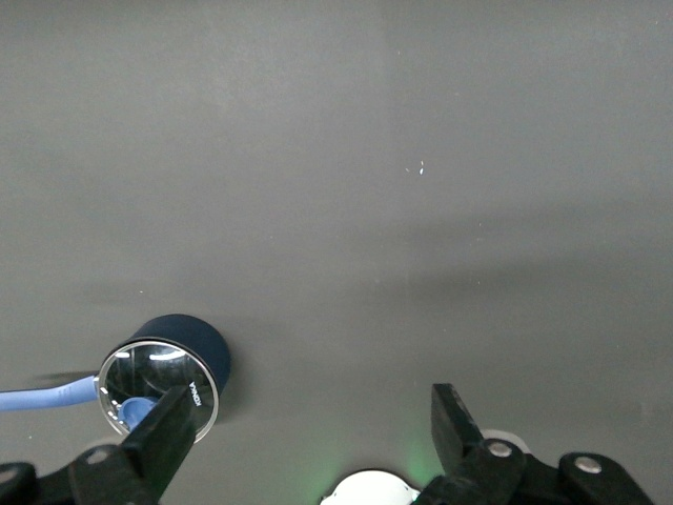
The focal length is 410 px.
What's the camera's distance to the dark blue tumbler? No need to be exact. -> 57 centimetres.
